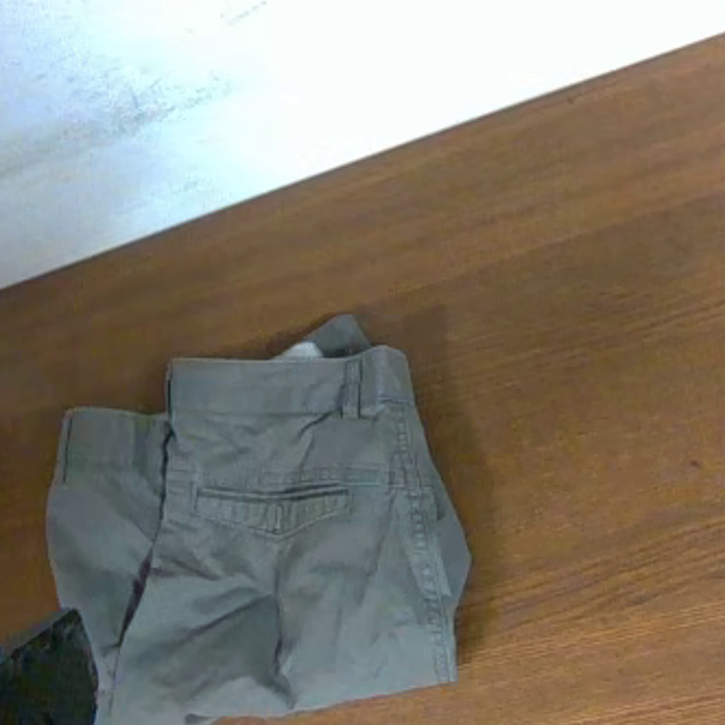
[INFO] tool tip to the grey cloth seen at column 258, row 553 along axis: 316 millimetres
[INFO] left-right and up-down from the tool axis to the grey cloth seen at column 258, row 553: 126 millimetres to the left / 239 millimetres down
